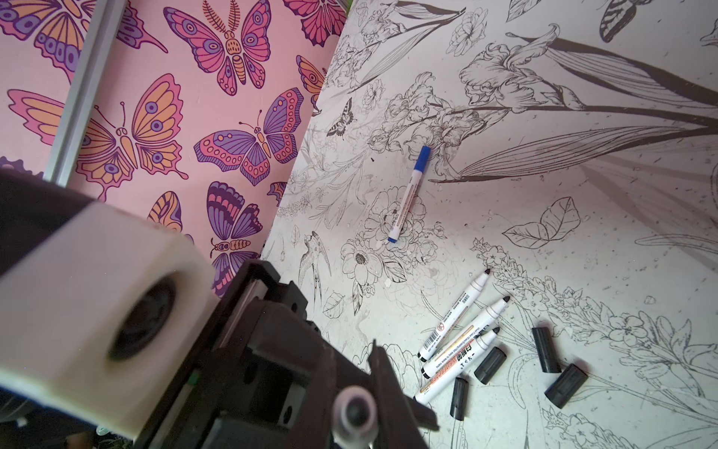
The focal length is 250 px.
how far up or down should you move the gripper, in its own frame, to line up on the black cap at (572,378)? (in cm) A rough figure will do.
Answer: Down 11 cm
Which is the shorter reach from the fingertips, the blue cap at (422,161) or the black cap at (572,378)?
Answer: The black cap
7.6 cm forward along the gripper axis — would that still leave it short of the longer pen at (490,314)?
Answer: Yes
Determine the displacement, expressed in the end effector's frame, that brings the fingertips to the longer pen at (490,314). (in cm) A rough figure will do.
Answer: Right 14 cm, then down 11 cm, then forward 13 cm
